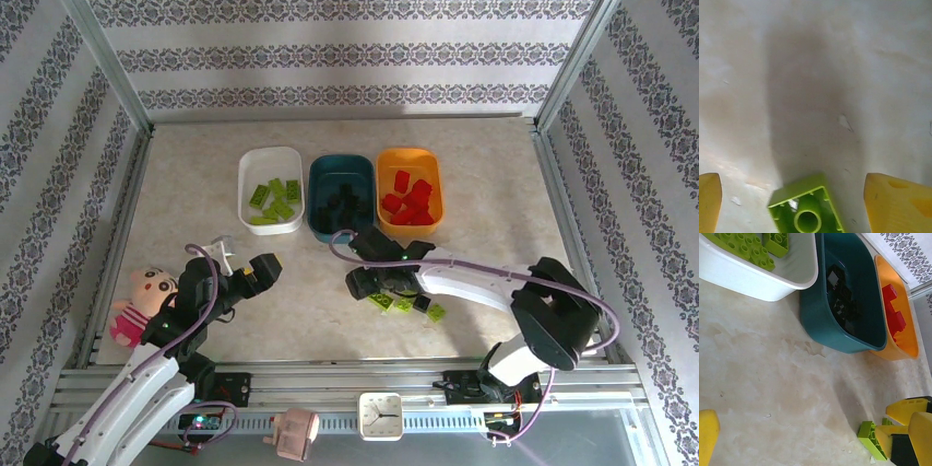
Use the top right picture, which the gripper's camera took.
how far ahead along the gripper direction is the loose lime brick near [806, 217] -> 1.5 centimeters
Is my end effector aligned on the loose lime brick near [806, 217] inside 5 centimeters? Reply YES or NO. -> YES
